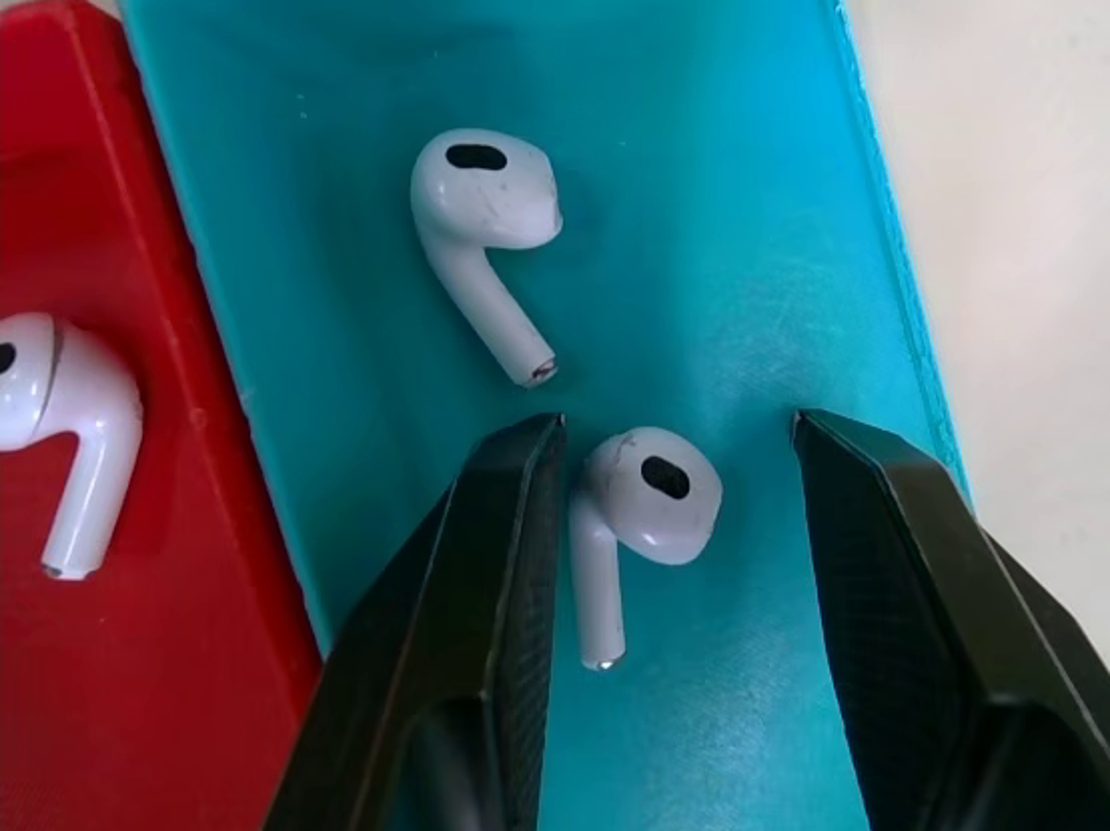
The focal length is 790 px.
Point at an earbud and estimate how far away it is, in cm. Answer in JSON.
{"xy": [65, 383], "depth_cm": 9.2}
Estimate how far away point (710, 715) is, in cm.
10.4
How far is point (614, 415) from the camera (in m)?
0.104
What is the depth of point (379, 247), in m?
0.101
